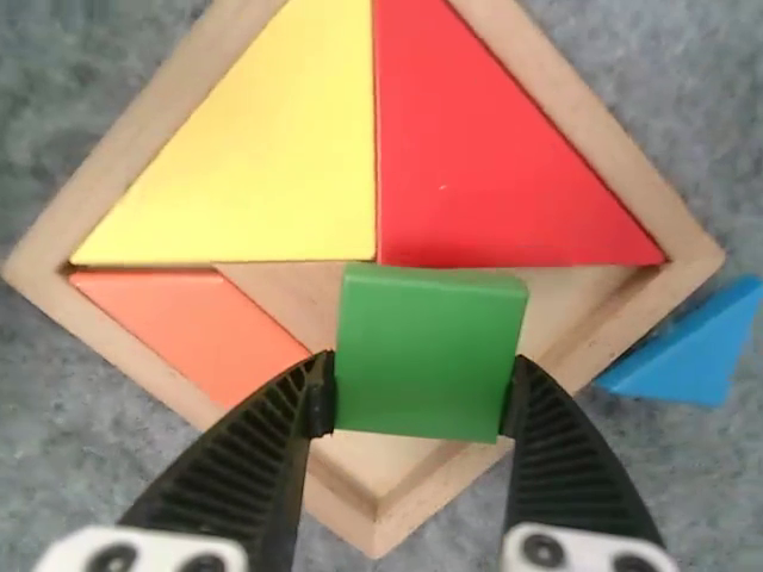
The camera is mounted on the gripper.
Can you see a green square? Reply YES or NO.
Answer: YES
